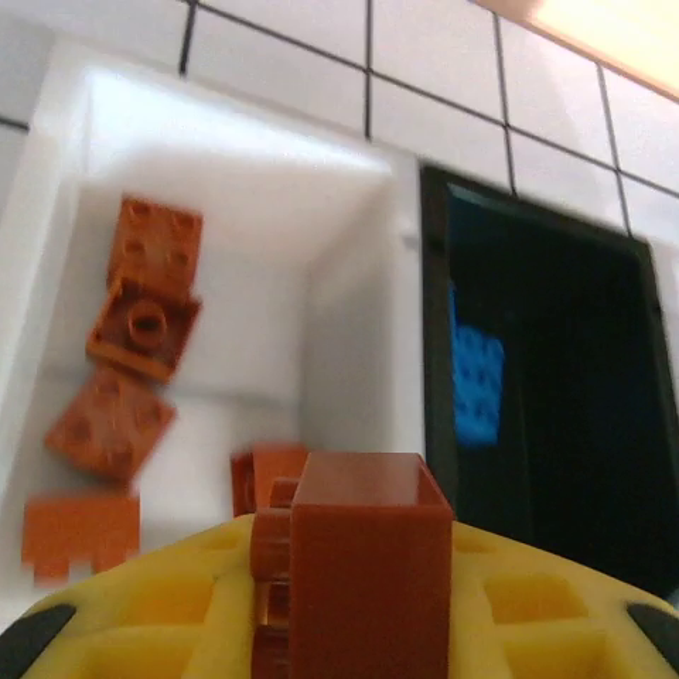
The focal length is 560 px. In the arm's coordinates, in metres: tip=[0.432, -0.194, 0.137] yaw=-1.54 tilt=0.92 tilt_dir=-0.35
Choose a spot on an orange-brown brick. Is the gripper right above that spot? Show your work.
Orange-brown brick: at (362, 545)
Going straight down, the gripper lands at: (182, 551)
Error right in the picture ≈ -0.013 m, ignoring height (the point only appears right of the landing spot because of the viewpoint)
Error up in the picture ≈ 0.000 m
Picture right, in the arm's axes = (cos(yaw), sin(yaw)) = (cos(-1.54), sin(-1.54)) = (0.031, -1.000)
Picture up, in the arm's axes = (-sin(yaw), cos(yaw)) = (1.000, 0.031)
Move = error right * picture right + error up * picture up = -0.013 * (0.031, -1.000) + 0.000 * (1.000, 0.031) = (0.000, 0.013) m
Target = tip + move = (0.432, -0.194) + (0.000, 0.013) = (0.432, -0.181) m
Distance to move = sqrt(0.000^2 + 0.013^2) = 0.013 m
Lined up (within 0.02 m)? 0.013 < 0.02, so yes
